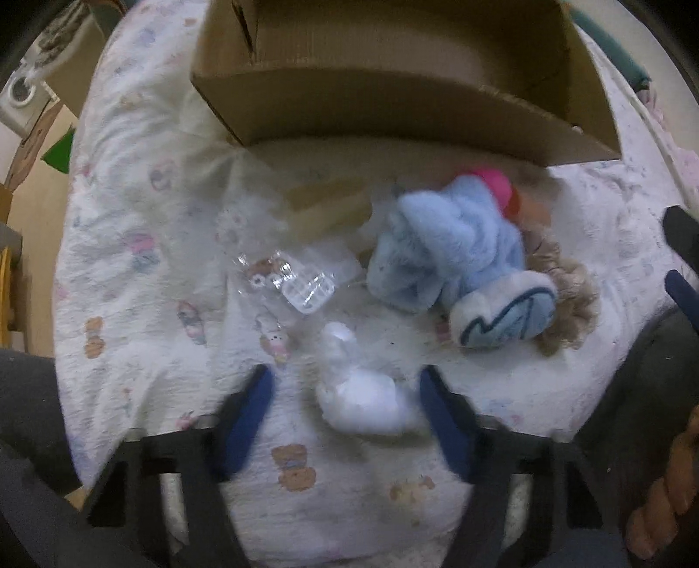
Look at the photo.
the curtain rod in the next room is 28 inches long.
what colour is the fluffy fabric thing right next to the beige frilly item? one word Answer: blue
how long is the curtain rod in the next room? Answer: 28 inches
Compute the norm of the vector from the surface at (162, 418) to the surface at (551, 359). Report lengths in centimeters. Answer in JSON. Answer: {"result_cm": 23.7}
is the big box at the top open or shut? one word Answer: open
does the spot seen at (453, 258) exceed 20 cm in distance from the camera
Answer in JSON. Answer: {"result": false}
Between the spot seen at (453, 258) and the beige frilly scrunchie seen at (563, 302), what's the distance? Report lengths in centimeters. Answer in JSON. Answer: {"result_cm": 8.6}
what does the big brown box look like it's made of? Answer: brown cardboard
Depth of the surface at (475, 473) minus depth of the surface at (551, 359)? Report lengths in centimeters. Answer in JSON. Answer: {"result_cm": -7.6}
